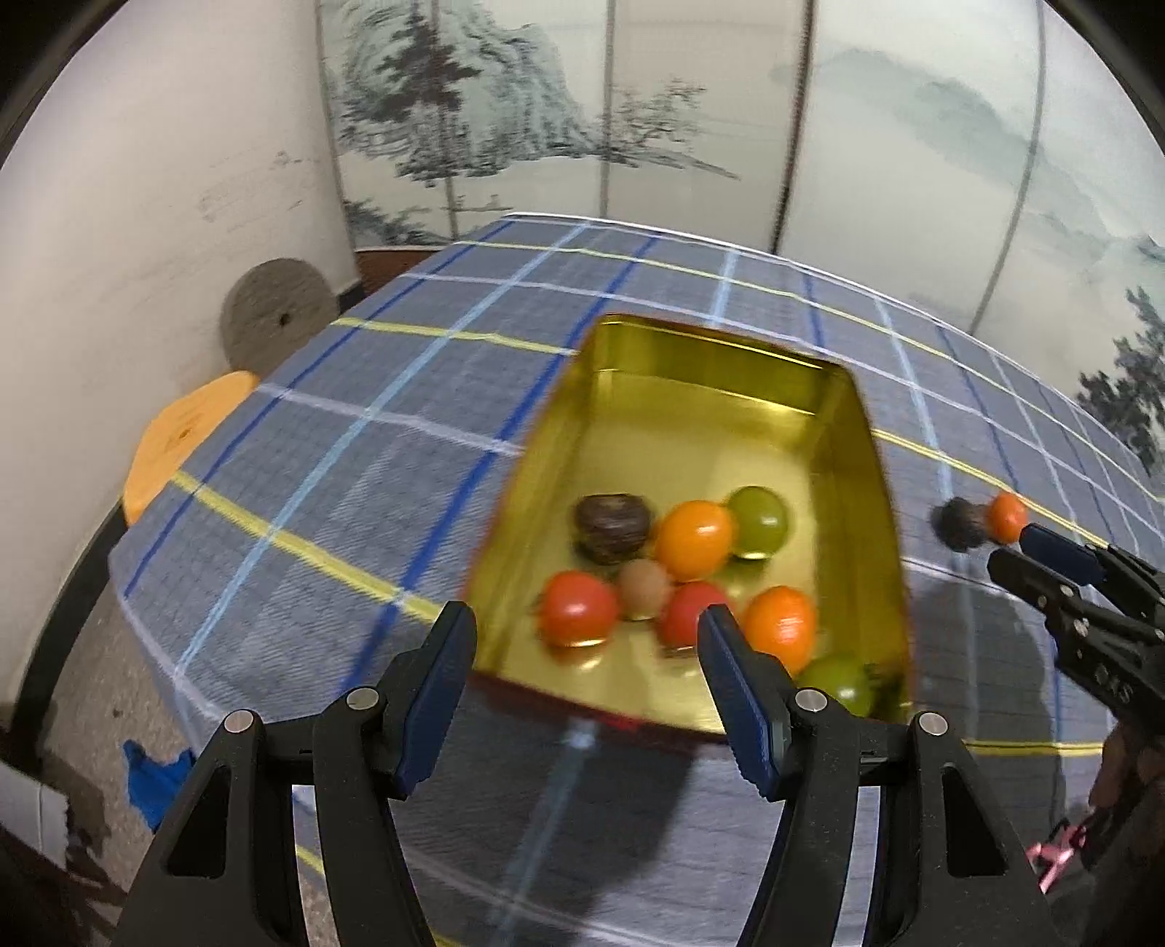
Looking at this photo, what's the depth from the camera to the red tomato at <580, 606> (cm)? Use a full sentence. The distance between the lens and the red tomato at <580, 606> is 17.1 centimetres.
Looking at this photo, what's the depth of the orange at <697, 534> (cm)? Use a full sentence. The distance between the lens and the orange at <697, 534> is 18.7 centimetres.
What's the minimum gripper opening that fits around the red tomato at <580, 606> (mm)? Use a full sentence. The real width of the red tomato at <580, 606> is roughly 32 millimetres.
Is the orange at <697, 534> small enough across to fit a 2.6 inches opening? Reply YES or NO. YES
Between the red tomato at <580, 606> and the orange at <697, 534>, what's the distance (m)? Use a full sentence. The actual distance between the red tomato at <580, 606> and the orange at <697, 534> is close to 0.059 metres.
